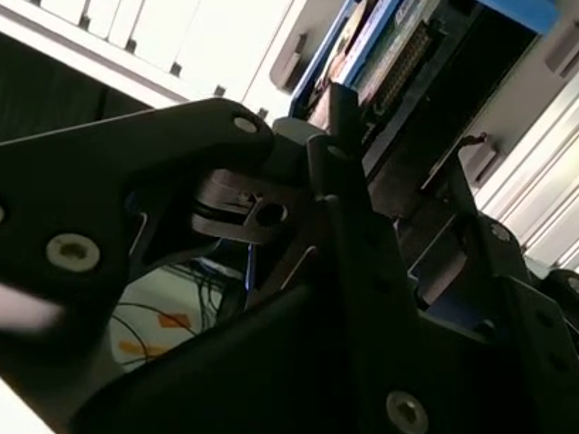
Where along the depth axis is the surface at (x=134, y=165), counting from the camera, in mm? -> 90 millimeters.
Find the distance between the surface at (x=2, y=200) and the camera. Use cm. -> 7.6 centimeters.
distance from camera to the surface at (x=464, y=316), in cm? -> 11.1 centimeters.
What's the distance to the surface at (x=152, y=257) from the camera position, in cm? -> 10.1 centimeters.
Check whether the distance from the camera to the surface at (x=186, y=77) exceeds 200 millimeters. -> Yes.
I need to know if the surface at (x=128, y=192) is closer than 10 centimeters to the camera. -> Yes.
